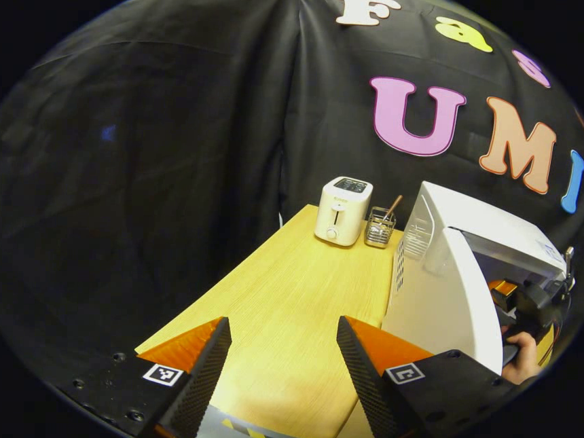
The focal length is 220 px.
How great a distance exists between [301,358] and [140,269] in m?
0.418

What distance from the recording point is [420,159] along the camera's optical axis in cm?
59.9

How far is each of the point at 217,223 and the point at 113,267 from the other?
13.22 inches

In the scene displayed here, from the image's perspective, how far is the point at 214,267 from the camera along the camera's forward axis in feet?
2.131

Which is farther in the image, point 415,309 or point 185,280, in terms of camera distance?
point 185,280

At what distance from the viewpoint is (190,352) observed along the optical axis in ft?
0.262

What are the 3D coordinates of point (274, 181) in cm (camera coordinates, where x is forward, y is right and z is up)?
(79.8, -6.4, 15.9)

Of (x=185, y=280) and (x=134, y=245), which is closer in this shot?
(x=134, y=245)

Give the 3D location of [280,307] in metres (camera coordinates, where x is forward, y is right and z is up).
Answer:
(0.366, -0.020, -0.183)

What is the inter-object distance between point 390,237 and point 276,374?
0.578 m

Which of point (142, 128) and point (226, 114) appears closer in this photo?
point (142, 128)

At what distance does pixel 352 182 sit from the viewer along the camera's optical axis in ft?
2.099

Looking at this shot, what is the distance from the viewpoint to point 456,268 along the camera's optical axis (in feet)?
0.564

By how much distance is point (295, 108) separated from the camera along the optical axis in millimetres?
683

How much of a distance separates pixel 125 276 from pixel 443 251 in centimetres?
60.4

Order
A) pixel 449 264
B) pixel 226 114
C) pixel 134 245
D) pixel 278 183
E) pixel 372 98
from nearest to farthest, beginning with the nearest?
pixel 449 264, pixel 134 245, pixel 226 114, pixel 372 98, pixel 278 183

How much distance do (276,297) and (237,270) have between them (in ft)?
0.369

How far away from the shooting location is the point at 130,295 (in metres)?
0.394

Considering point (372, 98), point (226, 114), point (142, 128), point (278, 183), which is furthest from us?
point (278, 183)

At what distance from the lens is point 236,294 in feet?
1.244

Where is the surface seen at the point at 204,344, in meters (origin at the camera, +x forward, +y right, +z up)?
(0.091, -0.047, -0.076)

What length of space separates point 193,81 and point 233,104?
156 mm

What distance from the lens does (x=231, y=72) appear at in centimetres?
45.6
